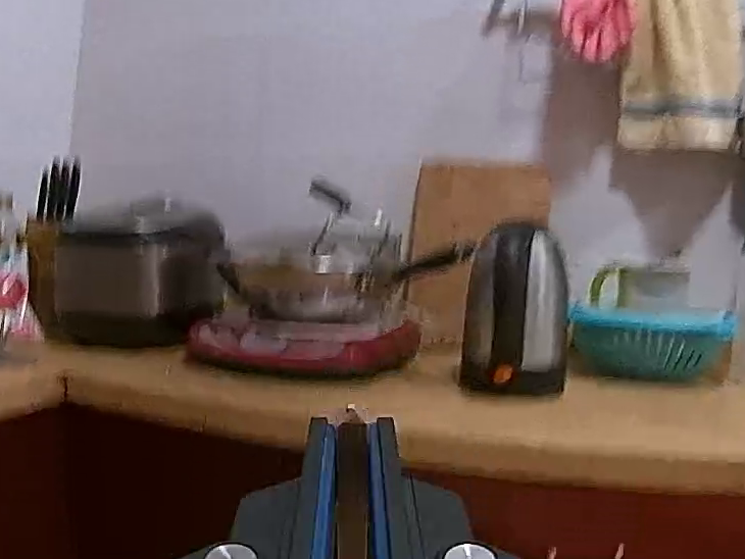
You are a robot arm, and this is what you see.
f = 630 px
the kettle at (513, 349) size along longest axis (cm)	22
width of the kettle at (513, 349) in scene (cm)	14
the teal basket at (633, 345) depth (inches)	34
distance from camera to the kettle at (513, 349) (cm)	78
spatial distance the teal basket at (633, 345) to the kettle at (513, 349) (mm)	224
